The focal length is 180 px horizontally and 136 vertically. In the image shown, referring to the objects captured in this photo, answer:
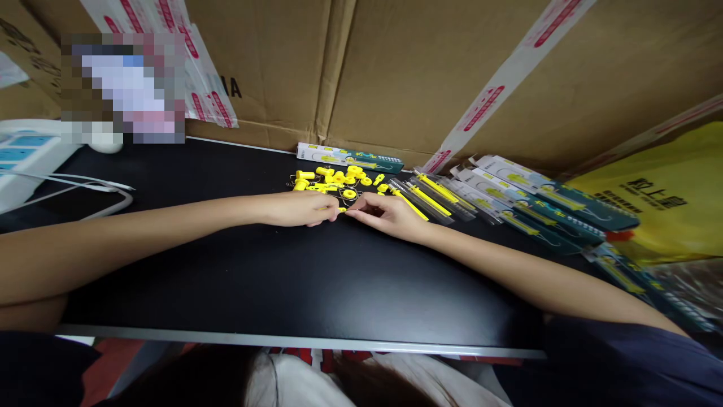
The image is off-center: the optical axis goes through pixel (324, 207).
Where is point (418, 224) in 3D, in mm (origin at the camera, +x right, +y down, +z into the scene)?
(124, 29, 243)

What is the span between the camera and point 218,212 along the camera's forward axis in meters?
0.165

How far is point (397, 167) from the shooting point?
391 mm

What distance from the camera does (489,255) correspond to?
0.224 meters

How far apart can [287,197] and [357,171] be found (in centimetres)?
20.3

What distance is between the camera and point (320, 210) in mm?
229

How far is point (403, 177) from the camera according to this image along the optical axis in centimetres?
40.7

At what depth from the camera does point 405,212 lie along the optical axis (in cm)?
24.0

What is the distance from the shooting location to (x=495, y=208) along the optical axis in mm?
348

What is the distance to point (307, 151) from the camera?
1.196ft

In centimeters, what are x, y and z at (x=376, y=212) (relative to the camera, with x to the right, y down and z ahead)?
(8.3, 0.9, 29.2)

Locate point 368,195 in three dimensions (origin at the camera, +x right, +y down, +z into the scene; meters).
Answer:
(0.058, -0.021, 0.244)

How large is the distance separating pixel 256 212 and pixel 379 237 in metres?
0.175

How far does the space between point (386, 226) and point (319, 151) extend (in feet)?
0.776

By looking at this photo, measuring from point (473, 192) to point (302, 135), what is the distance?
367mm

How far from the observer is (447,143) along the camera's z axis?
1.181 ft

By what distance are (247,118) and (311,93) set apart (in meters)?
0.128
